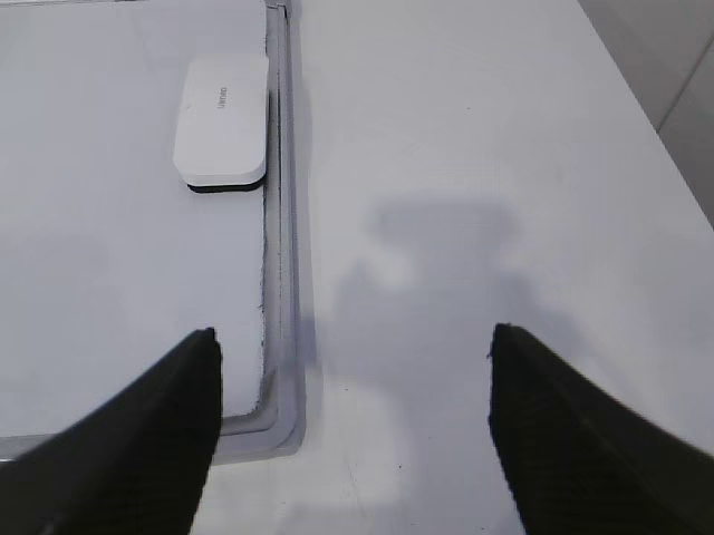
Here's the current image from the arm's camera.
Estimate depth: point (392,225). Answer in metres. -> 0.385 m
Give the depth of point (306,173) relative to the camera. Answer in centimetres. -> 41.3 cm
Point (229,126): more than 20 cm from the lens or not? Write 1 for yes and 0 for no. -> 1
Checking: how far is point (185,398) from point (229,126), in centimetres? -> 31.5 cm
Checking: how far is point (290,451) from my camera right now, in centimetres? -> 28.9 cm
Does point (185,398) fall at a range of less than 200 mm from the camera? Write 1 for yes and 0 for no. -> 1
